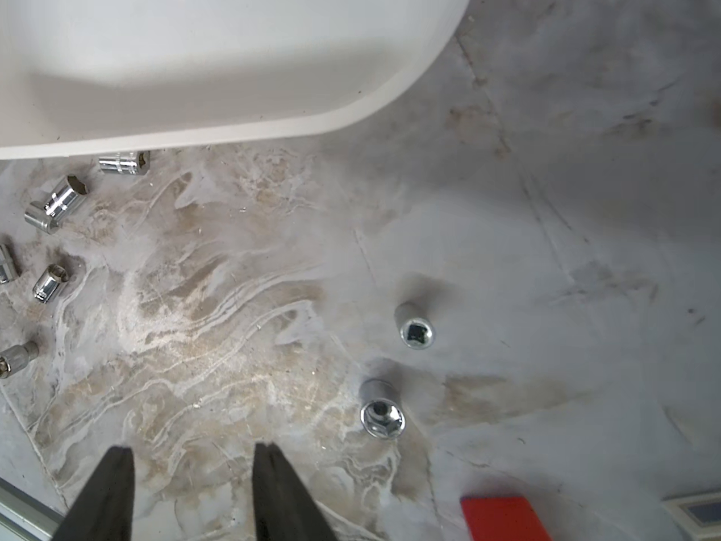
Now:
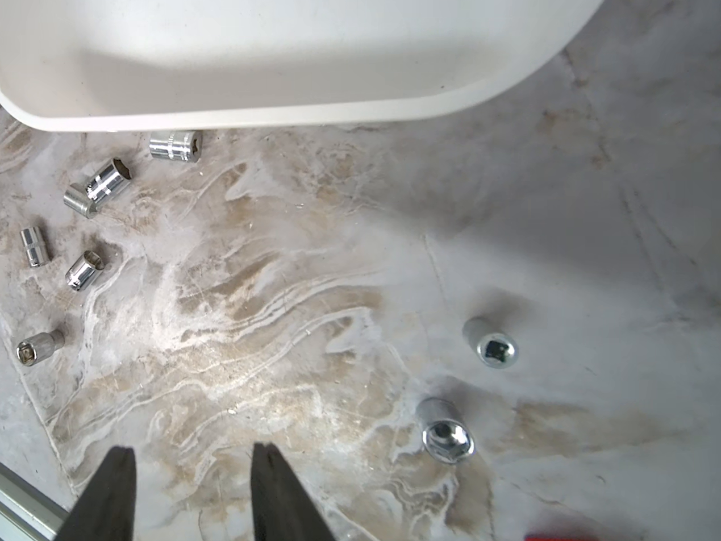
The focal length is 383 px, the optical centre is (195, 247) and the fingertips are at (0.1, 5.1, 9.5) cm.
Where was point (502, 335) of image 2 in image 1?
[422, 319]
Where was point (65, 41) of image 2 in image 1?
[13, 66]
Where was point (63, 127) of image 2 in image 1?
[8, 156]
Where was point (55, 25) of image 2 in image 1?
[1, 52]
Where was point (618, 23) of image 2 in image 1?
[508, 25]
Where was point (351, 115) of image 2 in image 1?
[278, 130]
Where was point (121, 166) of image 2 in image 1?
[76, 182]
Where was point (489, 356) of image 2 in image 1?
[412, 339]
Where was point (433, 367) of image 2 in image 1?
[370, 351]
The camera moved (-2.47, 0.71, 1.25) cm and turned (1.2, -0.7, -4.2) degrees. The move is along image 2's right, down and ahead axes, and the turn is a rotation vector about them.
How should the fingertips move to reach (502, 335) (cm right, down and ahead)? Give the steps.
In image 1: (422, 319)
Lens distortion: small
Corrected for the turn = (422, 319) rotated by (-1.2, 0.7, 4.2) degrees = (423, 345)
Parallax in x = 423 - 502 = -79 px
Pixels from centre = 423 - 195 = 228 px
Depth = (focal length * move right - pixels from centre * move ahead) / parallax = (383 * (-2.47) - 228 * 1.25) / (-79) = (-946.01 - 285) / (-79) = -1231.01 / (-79) = 15.6 cm
Right of the camera: about 12.6 cm
Down from the camera: about 3.3 cm
Offset = (right, down, depth) - fingertips = (12.6, 3.3, 15.6) - (0.1, 5.1, 9.5) = (12.5, -1.8, 6.1) cm
If I closed now, would that point be between the fingertips? no
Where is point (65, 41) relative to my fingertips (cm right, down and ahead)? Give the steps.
In image 1: (13, 66)
Lens distortion: small
Corrected for the turn = (13, 66) rotated by (-1.2, 0.7, 4.2) degrees = (34, 64)
Parallax in x = 34 - 65 = -31 px
Pixels from centre = 34 - 195 = -161 px
Depth = (focal length * move right - pixels from centre * move ahead) / parallax = (383 * (-2.47) - (-161) * 1.25) / (-31) = (-946.01 - (-201.25)) / (-31) = -744.76 / (-31) = 24.0 cm
Right of the camera: about -8.2 cm
Down from the camera: about -12.0 cm
Offset = (right, down, depth) - fingertips = (-8.2, -12.0, 24.0) - (0.1, 5.1, 9.5) = (-8.3, -17.1, 14.5) cm
If I closed now, would that point be between the fingertips? no
